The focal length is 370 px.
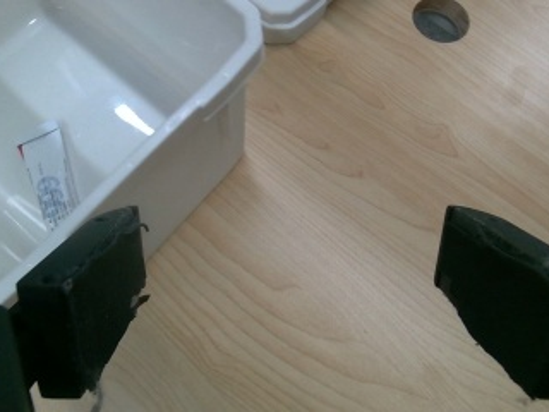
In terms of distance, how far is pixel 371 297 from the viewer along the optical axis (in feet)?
0.842

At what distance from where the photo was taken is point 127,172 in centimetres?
14.0

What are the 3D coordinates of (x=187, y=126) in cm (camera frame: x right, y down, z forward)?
(-3.6, -3.3, 15.3)

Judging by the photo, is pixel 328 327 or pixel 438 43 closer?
pixel 328 327

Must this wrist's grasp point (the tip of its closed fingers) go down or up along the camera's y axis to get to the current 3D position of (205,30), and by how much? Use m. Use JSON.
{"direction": "up", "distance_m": 0.099}

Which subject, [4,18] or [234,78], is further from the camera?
[4,18]

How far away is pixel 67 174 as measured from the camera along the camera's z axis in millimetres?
267

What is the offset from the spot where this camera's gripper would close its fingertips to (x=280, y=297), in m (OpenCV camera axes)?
(-0.001, 0.056, 0.140)

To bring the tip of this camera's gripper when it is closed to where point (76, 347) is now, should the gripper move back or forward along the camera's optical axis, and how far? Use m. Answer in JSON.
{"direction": "back", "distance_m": 0.048}

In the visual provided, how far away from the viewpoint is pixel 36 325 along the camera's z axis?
0.063 metres

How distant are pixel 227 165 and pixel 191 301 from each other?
3.73 inches

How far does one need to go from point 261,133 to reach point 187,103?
138 mm

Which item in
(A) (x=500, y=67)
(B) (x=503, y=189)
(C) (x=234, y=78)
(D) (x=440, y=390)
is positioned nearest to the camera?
(C) (x=234, y=78)

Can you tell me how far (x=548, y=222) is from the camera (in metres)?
0.280

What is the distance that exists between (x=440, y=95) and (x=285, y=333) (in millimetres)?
222

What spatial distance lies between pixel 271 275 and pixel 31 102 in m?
0.228

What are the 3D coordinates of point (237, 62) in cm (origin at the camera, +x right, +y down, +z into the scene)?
(-1.6, -6.0, 15.7)

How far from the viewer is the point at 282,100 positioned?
295 millimetres

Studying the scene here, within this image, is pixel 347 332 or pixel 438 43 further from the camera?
pixel 438 43

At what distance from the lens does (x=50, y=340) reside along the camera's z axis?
63 mm

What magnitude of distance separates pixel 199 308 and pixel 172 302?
0.062 feet

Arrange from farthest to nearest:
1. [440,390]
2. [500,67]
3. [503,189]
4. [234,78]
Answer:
1. [500,67]
2. [503,189]
3. [440,390]
4. [234,78]

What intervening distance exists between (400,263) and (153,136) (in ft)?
0.633

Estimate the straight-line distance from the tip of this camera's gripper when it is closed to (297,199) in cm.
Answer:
16.1

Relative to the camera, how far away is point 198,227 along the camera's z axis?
26.3 cm

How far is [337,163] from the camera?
28.2 cm

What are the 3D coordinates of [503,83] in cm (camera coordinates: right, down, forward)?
(18.8, -10.1, 31.2)
